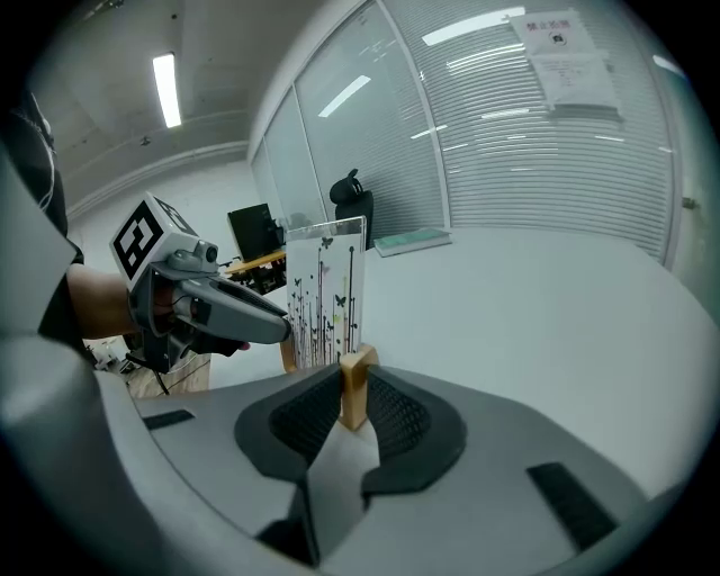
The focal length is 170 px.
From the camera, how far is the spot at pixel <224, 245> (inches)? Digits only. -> 112.4
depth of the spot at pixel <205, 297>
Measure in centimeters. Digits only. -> 11.4
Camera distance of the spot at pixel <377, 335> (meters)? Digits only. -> 0.227
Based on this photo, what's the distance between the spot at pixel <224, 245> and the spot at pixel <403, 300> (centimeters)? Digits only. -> 386.2
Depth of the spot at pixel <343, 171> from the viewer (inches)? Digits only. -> 47.3
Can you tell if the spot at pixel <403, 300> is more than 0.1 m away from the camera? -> Yes
